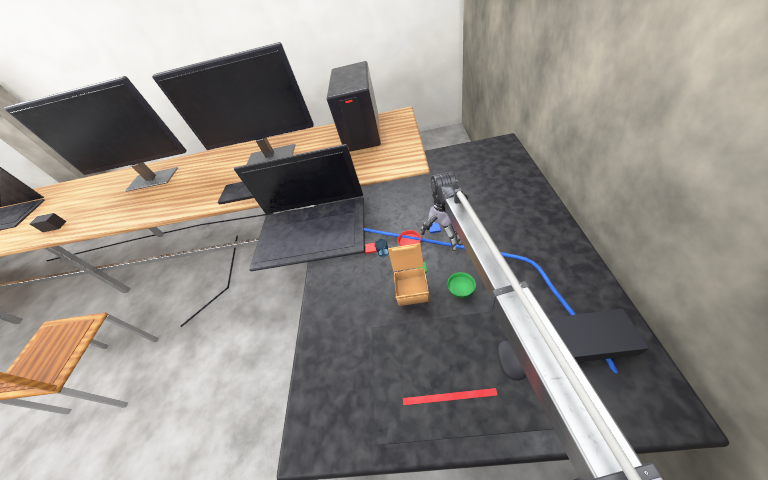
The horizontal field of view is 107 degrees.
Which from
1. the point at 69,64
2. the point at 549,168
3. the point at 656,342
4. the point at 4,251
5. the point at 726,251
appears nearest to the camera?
the point at 726,251

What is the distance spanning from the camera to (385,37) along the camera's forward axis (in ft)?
8.695

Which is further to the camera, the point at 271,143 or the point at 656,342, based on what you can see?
the point at 271,143

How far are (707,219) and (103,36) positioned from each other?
13.688ft

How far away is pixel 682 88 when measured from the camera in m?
0.756

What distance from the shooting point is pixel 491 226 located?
1335 mm

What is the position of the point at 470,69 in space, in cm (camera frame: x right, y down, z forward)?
(79.8, -157.4, 262.4)

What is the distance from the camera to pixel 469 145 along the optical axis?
177.3cm

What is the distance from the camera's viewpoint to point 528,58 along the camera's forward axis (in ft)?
5.038

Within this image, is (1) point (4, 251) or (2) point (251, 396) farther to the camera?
(1) point (4, 251)

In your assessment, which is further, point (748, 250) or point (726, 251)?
point (726, 251)

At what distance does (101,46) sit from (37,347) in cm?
258.8

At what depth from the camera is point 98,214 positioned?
2.059 meters

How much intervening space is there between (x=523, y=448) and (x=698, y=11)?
1.207m

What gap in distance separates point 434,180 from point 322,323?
0.730 meters

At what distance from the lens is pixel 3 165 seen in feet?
11.168

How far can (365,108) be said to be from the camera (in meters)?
1.725

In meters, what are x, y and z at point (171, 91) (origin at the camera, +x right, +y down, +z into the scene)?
(-1.276, -0.891, 1.707)

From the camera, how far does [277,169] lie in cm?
145.1

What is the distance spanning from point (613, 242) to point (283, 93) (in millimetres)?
1884

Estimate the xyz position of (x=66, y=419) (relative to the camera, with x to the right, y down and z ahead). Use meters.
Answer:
(-2.135, 1.207, 1.912)

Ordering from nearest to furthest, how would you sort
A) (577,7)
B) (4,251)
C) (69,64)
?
(577,7) < (4,251) < (69,64)

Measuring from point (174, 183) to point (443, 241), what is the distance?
6.785 feet
